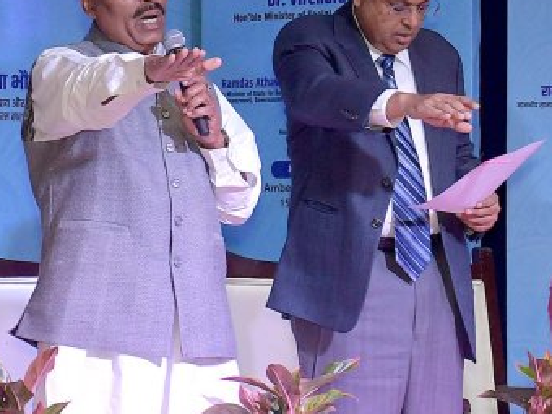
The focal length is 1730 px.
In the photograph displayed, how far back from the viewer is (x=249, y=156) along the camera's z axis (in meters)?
3.48

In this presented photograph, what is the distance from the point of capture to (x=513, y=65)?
5.51m

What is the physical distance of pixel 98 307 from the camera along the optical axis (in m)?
3.25

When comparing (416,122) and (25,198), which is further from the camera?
(25,198)

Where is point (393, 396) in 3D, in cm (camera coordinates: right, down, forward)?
(23, 37, 343)

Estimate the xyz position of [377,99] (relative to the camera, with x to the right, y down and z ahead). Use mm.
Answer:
(191, -203, 3298)

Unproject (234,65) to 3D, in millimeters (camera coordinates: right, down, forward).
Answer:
(-138, -471, 5761)

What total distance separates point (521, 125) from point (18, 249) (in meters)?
1.65

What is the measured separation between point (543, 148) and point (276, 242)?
0.91m

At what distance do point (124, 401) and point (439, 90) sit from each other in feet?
3.09

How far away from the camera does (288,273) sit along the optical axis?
3.48m

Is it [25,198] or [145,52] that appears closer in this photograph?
[145,52]

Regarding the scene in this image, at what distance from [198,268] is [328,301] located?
264 mm

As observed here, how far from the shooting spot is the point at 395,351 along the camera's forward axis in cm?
344

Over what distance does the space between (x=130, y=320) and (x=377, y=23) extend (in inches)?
31.3

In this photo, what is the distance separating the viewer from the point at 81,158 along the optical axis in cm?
335

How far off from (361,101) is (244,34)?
2.50 metres

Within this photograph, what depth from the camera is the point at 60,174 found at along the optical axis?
11.0ft

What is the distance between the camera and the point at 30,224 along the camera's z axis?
5627mm

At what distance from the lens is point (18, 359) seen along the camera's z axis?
501 centimetres
